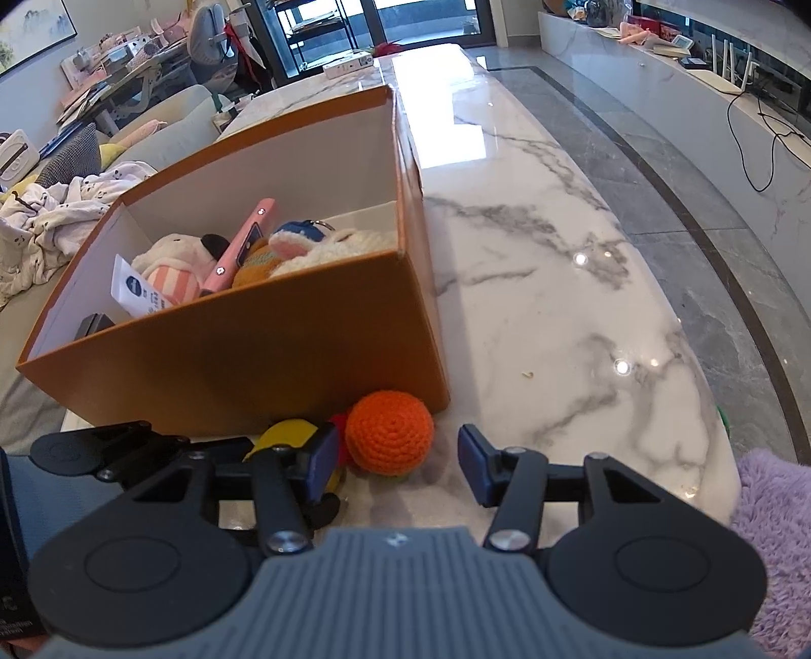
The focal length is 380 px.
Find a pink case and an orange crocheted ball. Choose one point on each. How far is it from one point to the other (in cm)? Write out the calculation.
Pink case: at (238, 244), depth ≈ 25.4 cm
Orange crocheted ball: at (392, 431), depth ≈ 15.9 cm
Difference in the image plane ≈ 15.9 cm
Depth difference = 25.4 - 15.9 = 9.5 cm
Straight-line distance = √(difference in the image plane² + depth difference²) = √(15.9² + 9.5²) = 18.5 cm
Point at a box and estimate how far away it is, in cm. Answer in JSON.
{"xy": [244, 350], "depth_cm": 15.5}
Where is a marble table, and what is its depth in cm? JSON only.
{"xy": [558, 284], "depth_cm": 24.2}
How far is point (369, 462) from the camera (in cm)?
15.9
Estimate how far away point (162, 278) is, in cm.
25.4
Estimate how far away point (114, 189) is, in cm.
70.8
